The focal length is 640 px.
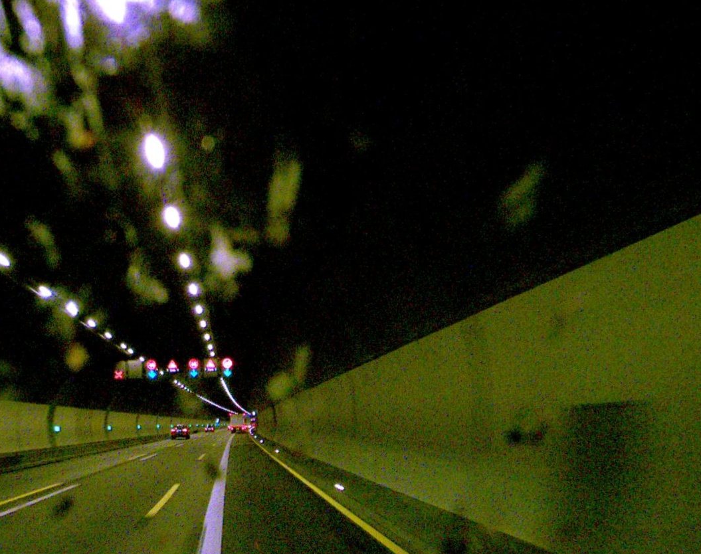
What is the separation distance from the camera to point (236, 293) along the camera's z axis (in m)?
26.0

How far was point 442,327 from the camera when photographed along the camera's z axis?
11.2 meters

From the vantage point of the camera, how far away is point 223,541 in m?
7.60

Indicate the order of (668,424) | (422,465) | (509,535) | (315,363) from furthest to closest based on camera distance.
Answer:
(315,363) > (422,465) > (509,535) > (668,424)

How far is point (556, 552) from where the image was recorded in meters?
6.86

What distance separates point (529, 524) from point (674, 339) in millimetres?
2844

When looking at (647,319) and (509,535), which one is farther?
(509,535)

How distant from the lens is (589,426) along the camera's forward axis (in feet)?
23.4

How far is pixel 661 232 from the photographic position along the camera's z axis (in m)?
6.13

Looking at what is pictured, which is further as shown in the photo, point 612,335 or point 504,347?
point 504,347

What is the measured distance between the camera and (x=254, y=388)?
215ft

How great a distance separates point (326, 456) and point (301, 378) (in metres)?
7.40

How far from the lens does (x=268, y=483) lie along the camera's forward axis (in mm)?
15661

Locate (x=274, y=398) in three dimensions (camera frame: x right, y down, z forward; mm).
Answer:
(-6075, 9398, 50698)

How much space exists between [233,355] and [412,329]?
39.0m

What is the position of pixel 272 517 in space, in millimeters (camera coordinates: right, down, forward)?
(-1232, 3765, 9860)

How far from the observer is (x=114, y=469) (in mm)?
19978

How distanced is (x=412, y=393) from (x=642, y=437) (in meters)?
7.35

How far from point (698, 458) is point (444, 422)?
20.1 ft

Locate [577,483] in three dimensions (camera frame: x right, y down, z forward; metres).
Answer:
(2.33, 2.15, 7.07)

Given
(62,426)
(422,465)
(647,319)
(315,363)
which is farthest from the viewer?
(62,426)

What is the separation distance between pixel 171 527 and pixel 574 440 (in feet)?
17.7
